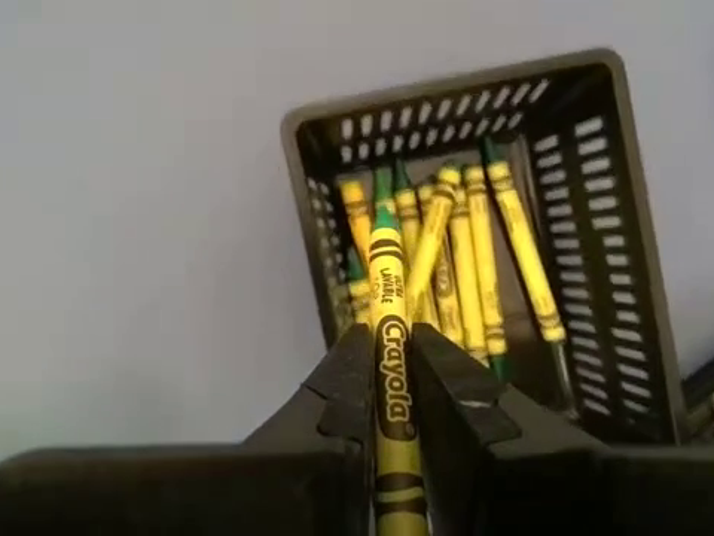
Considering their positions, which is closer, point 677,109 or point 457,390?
point 457,390

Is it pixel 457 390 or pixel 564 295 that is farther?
pixel 564 295

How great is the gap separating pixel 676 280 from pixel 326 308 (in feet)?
0.54

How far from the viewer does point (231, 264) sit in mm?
207

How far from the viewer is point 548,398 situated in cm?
21.4

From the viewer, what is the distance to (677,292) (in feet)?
0.71

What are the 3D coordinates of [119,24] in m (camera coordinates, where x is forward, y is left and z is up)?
(0.197, 0.098, 0.100)

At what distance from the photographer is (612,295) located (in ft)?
0.59

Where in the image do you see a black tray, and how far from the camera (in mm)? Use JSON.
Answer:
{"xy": [589, 194], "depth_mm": 179}

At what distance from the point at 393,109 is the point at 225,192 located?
8.5 cm

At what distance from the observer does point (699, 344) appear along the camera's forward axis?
22.0cm

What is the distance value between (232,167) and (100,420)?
124 millimetres

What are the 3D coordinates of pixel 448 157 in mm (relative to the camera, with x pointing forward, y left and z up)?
(204, -38, 46)

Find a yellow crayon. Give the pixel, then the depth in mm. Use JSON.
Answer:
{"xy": [390, 371], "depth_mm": 91}

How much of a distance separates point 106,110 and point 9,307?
9.3 cm

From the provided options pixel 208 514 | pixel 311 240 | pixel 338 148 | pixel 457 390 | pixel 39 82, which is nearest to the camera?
pixel 208 514

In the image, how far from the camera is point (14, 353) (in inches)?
8.05

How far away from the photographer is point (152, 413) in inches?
8.25

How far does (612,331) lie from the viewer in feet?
0.61
